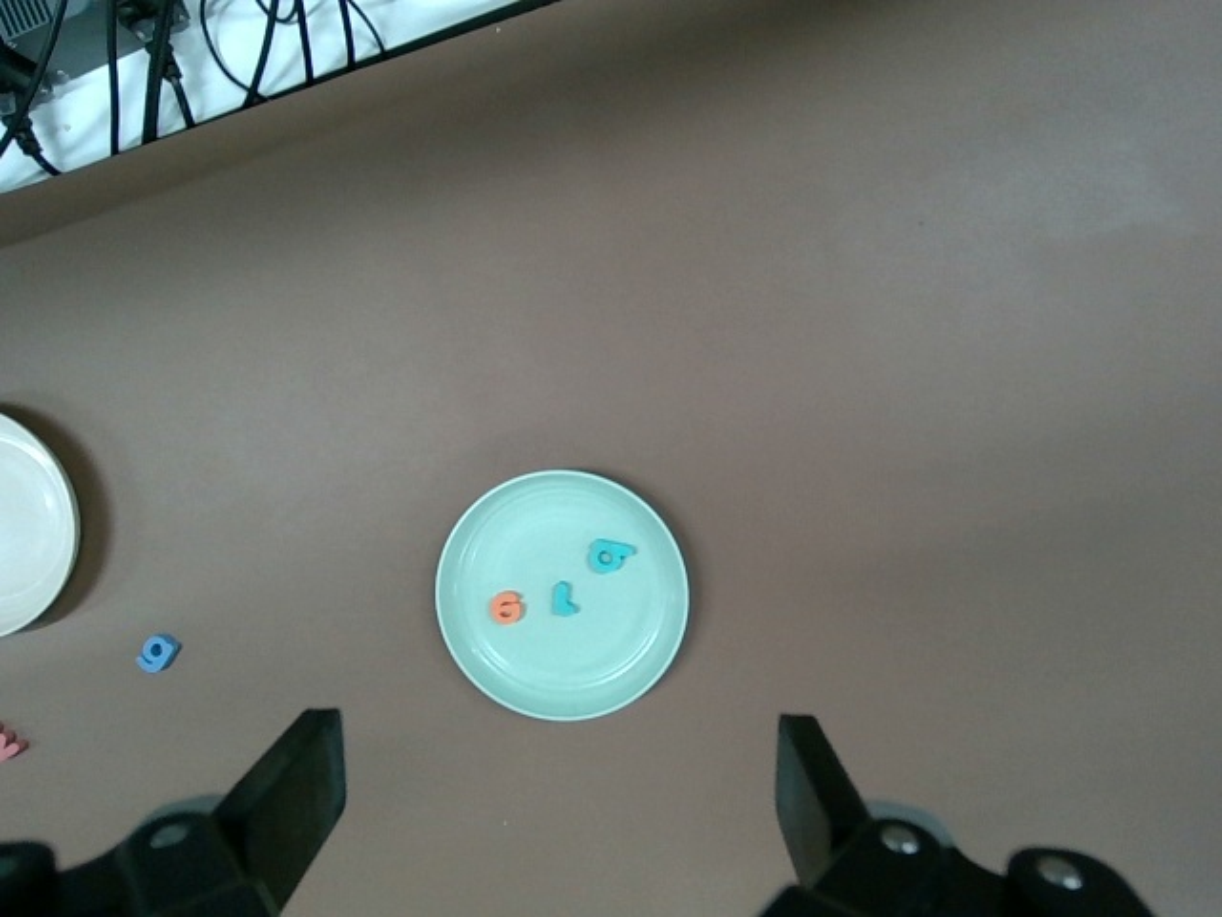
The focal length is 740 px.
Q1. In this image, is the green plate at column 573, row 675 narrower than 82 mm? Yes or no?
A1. No.

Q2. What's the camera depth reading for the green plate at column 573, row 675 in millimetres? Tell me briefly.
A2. The depth of the green plate at column 573, row 675 is 599 mm.

